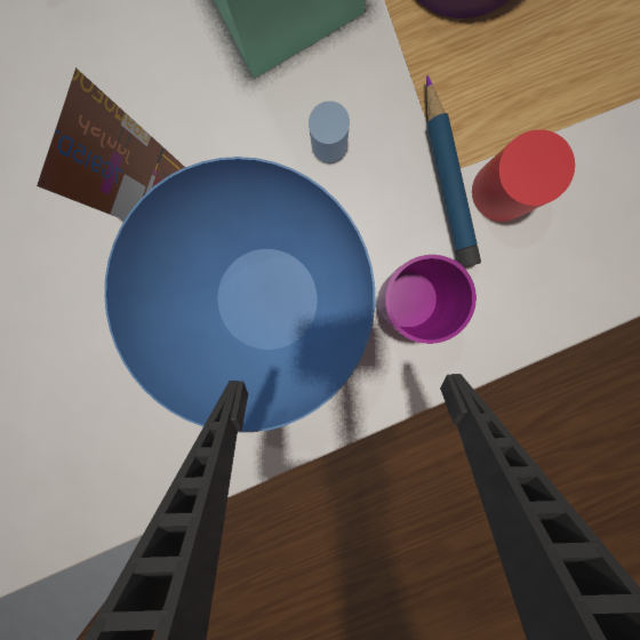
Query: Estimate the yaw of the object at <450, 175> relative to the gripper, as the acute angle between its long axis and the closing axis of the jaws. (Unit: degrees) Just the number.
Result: 77
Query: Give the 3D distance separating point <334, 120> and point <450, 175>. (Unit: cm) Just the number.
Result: 8.2
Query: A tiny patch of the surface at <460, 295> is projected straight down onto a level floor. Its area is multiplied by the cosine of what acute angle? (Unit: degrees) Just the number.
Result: 87
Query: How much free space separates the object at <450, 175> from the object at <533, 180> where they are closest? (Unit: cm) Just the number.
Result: 0.8
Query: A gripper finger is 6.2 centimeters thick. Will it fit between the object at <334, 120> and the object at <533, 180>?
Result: yes
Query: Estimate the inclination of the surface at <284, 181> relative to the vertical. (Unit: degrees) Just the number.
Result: 14
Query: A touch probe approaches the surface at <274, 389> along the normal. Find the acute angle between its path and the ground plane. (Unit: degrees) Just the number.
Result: 27
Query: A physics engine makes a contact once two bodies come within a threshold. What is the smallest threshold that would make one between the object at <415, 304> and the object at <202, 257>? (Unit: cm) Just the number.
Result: 1.2
